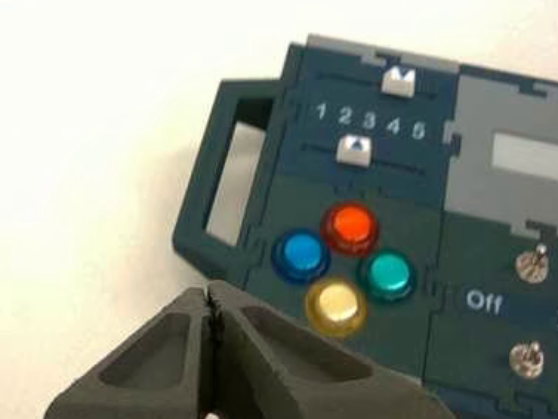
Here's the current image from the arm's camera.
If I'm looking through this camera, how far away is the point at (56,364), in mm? 406 mm
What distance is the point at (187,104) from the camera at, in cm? 50.5 cm
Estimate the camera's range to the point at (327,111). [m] 0.408 m
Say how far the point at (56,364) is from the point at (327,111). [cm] 23.9 cm
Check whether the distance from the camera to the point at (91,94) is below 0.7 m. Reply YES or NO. YES
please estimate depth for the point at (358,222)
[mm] 369 mm
